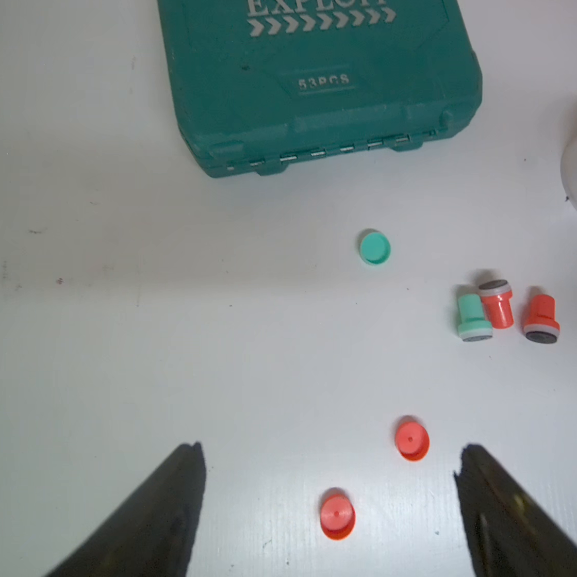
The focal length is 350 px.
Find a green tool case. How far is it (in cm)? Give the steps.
Location: (320, 55)
Edges: (169, 73), (463, 24)
Size in pixels = √((463 - 169)² + (73 - 24)²) = 298 px
Actual size ≈ 23.8 cm
Distance from the camera = focal length × actual size / size in pixels = 350 × 23.8 / 298 = 28.0 cm
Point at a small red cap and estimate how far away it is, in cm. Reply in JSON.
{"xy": [410, 436], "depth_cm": 27.4}
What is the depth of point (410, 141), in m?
0.29
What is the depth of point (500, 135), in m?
0.34
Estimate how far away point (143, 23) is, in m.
0.31
